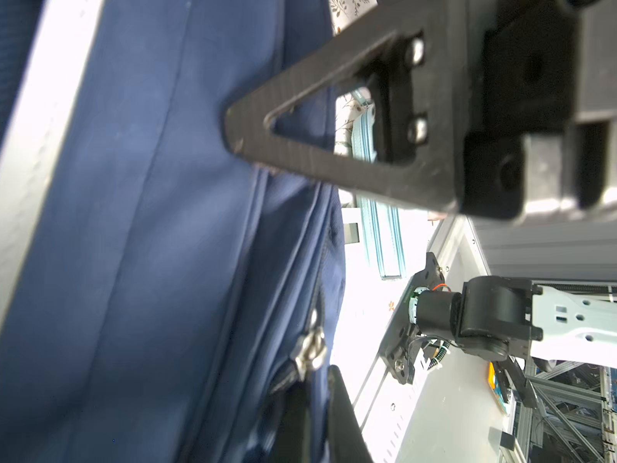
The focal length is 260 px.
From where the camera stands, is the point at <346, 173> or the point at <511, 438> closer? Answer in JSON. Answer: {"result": "point at <346, 173>"}
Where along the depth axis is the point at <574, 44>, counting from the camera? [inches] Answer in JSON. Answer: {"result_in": 2.3}
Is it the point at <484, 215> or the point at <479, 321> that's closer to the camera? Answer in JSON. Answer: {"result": "point at <484, 215>"}
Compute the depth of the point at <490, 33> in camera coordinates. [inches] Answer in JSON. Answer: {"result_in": 3.2}
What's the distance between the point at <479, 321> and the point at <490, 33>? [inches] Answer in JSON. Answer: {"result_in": 11.7}
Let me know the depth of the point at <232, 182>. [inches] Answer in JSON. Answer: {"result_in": 3.2}
